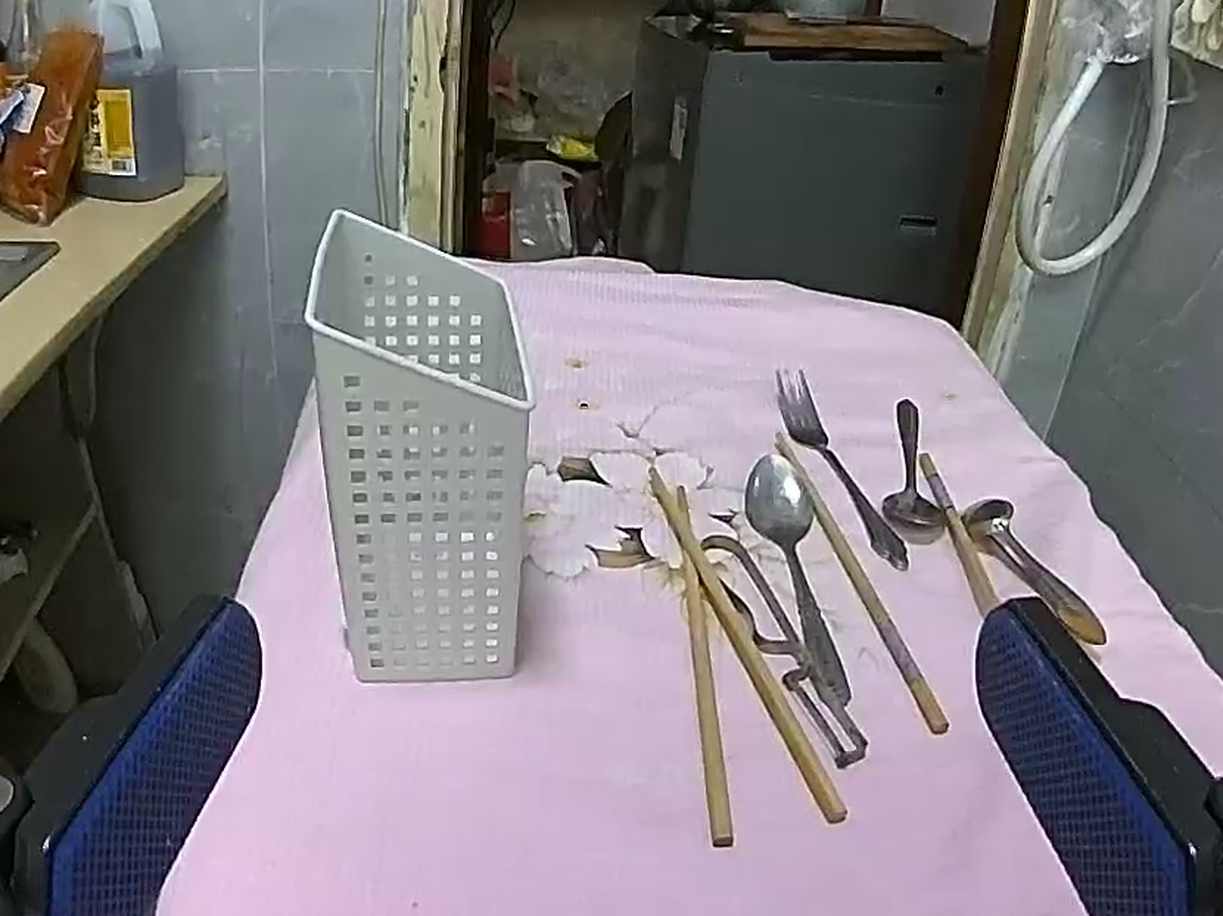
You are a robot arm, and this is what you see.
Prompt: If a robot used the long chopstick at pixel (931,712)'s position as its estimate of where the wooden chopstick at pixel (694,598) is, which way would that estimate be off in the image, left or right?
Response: right

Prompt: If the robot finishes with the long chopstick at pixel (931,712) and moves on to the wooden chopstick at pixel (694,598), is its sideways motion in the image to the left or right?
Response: left

